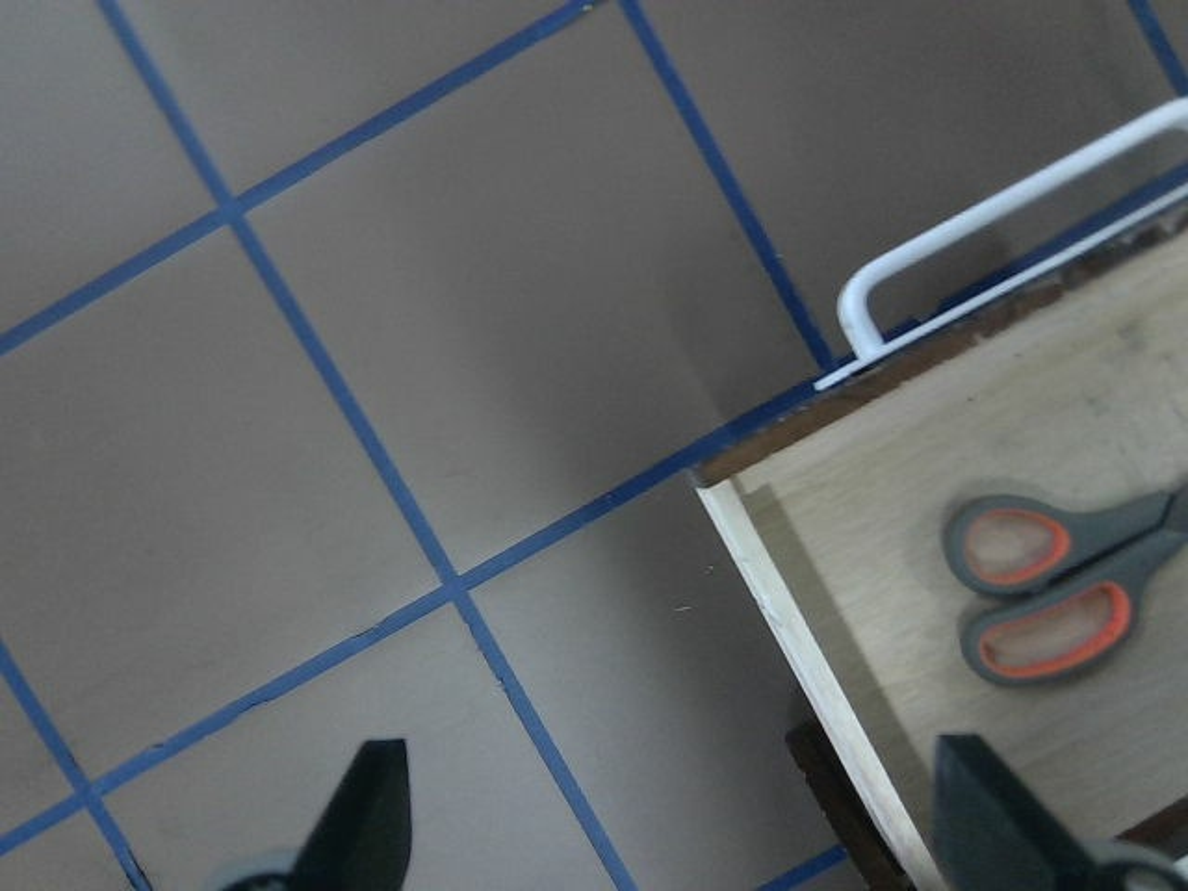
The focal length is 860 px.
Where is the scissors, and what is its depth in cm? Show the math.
Position in the image: (1070, 574)
Opposite edges: (1065, 511), (1072, 672)
Span in the image = sqrt((1072 - 1065)**2 + (672 - 511)**2) = 161 px
Actual span ~ 6.5 cm
Depth = focal length * actual span / span in the image = 860 * 6.5 / 161 = 34.7 cm
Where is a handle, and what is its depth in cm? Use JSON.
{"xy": [1008, 195], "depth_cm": 32.5}
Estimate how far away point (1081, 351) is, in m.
0.360
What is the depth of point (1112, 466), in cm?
35.8
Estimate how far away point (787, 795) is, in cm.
48.7
